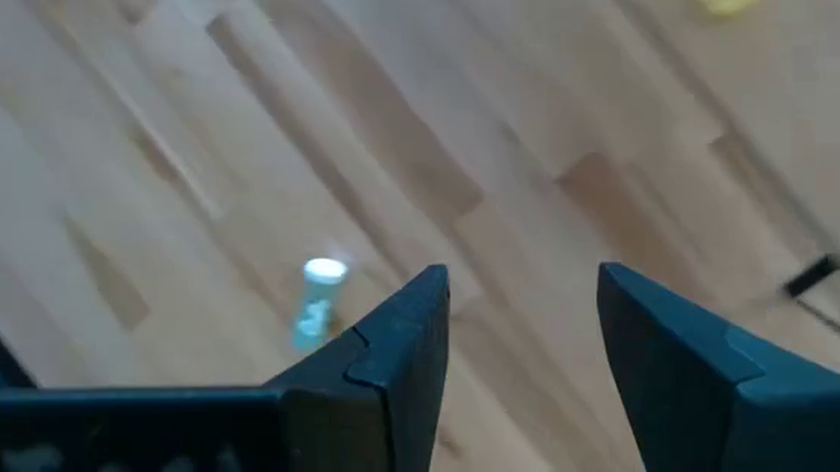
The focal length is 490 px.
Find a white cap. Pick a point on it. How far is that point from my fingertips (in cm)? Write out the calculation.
Where the fingertips would meet: at (532, 281), depth: about 10.9 cm
White cap: at (324, 271), depth: about 35.8 cm
Ahead = object depth - fingertip depth = 35.8 - 10.9 = 24.9 cm
Right of the fingertips: about -12.7 cm
Down from the fingertips: about 3.5 cm
Distance = sqrt(ahead^2 + right^2 + down^2) = sqrt(24.9^2 + (-12.7)^2 + 3.5^2) = 28.2 cm
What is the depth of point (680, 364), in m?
0.071
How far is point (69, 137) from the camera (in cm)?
38.2
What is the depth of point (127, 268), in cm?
38.7
